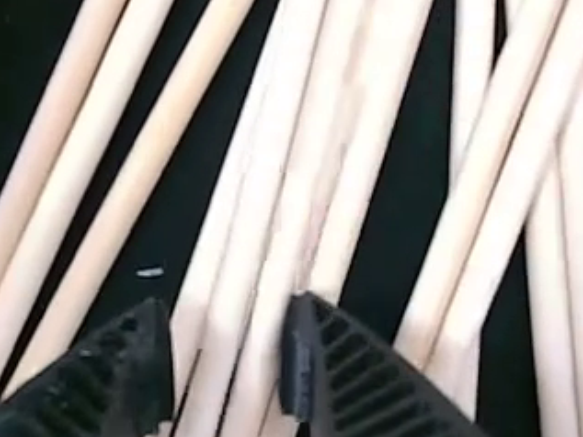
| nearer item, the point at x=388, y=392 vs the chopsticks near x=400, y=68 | The point at x=388, y=392 |
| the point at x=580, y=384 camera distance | 13.6 centimetres |
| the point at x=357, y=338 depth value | 11.7 centimetres |
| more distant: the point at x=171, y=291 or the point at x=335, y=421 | The point at x=171, y=291 |
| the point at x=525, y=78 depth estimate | 12.8 centimetres |
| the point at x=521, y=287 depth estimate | 13.5 centimetres |
